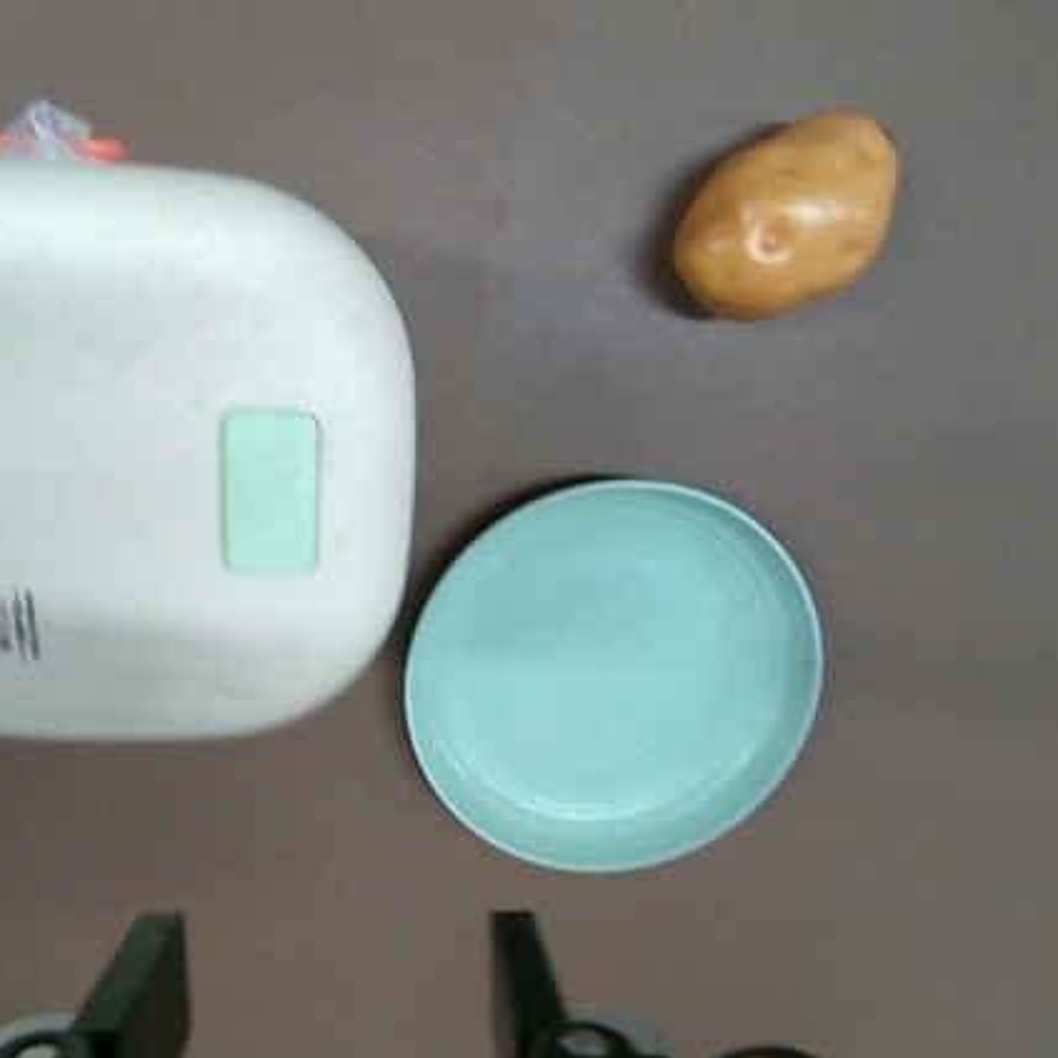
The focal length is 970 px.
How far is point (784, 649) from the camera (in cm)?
46.3
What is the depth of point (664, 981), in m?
0.533
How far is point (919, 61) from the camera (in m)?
0.401
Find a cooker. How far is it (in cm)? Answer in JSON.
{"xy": [73, 451], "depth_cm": 25.0}
